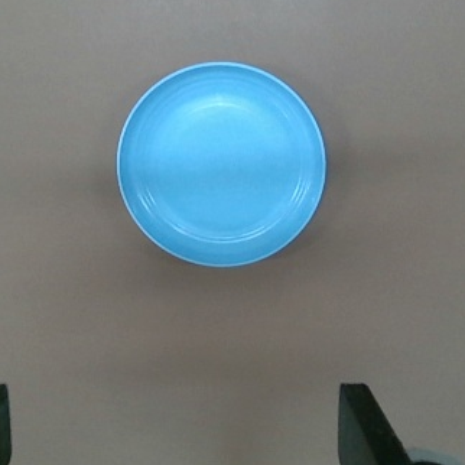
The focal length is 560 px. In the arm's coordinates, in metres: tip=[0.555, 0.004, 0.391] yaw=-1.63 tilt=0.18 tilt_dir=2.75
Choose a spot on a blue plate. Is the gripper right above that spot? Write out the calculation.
Blue plate: at (221, 152)
Where the gripper would land: (224, 145)
Gap right in the picture ≈ -0.003 m
Gap up in the picture ≈ -0.006 m
Picture right, in the arm's axes = (cos(yaw), sin(yaw)) = (cos(-1.63), sin(-1.63)) = (-0.059, -0.998)
Picture up, in the arm's axes = (-sin(yaw), cos(yaw)) = (0.998, -0.059)
Move = gap right × picture right + gap up × picture up = -0.003 × (-0.059, -0.998) + (-0.006) × (0.998, -0.059) = (-0.006, 0.003) m
Goal = tip + move = (0.555, 0.004) + (-0.006, 0.003) = (0.549, 0.007) m
Length of the move = √((-0.006)² + 0.003²) = 0.007 m
Lined up (within 0.02 m)? 0.007 < 0.02, so yes
